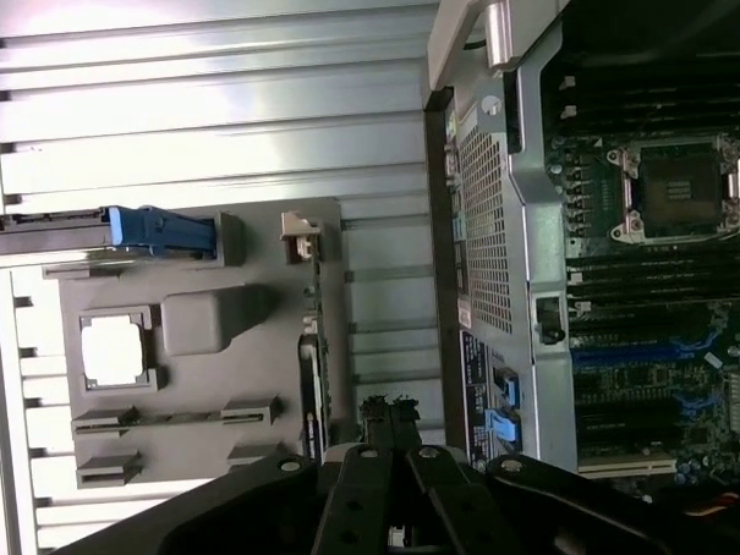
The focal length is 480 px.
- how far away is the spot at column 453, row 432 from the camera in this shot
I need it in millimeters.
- About 358 mm.
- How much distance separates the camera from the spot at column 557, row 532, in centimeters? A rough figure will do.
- About 9 cm from the camera.
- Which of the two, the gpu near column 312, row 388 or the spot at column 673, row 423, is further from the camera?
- the spot at column 673, row 423
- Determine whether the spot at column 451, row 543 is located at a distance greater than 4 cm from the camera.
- yes
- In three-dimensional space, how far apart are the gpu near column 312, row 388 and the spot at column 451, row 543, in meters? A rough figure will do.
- About 0.22 m apart.
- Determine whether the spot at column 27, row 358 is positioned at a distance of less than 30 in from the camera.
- yes
